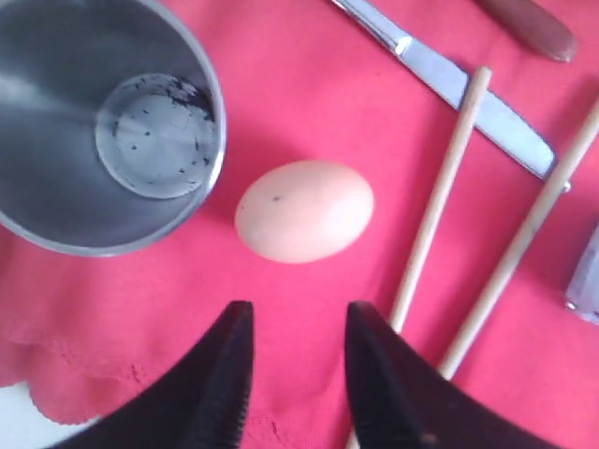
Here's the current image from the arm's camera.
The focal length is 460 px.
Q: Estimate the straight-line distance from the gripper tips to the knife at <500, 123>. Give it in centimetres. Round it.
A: 15 centimeters.
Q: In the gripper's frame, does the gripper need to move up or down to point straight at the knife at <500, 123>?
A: In the gripper's own frame, the vertical direction toward the knife at <500, 123> is up.
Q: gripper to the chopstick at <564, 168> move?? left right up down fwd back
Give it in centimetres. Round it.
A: Right by 12 centimeters, up by 1 centimeter, forward by 10 centimeters.
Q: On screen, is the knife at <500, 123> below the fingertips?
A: No.
